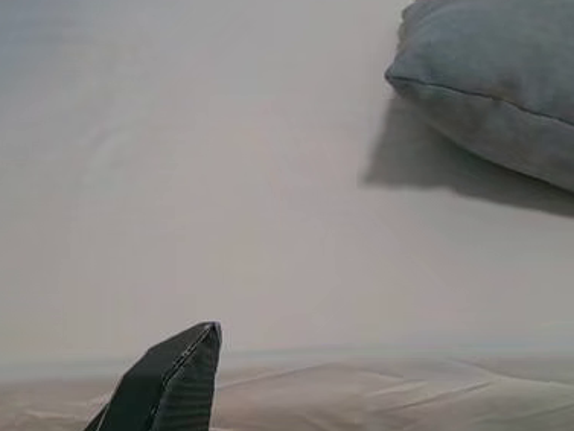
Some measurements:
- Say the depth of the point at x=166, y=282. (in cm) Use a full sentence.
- In camera coordinates, the point at x=166, y=282 has a depth of 48.5 centimetres.
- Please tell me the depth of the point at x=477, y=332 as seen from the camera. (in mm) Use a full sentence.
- The point at x=477, y=332 has a depth from the camera of 418 millimetres.
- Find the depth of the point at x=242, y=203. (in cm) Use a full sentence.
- The range from the camera to the point at x=242, y=203 is 52.7 centimetres.
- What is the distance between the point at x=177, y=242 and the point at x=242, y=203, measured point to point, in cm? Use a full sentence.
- As the crow flies, the point at x=177, y=242 to the point at x=242, y=203 is 6.3 centimetres.
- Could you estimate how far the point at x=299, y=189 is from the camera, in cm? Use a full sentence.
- The point at x=299, y=189 lies at roughly 52.7 centimetres from the camera.
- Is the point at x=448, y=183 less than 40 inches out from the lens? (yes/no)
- Yes
